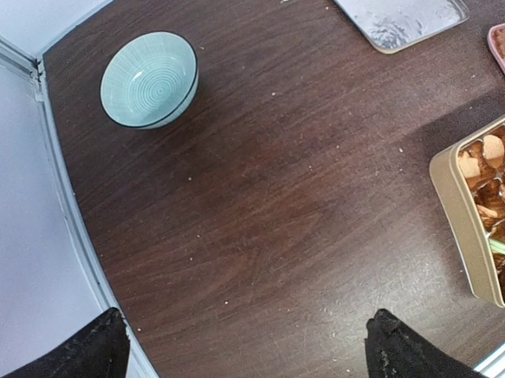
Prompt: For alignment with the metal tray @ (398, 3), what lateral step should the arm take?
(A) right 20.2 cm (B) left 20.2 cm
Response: A

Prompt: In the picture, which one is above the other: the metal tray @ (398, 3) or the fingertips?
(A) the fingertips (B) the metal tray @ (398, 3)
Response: B

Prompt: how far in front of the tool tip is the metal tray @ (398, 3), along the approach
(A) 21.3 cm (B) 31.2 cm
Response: B

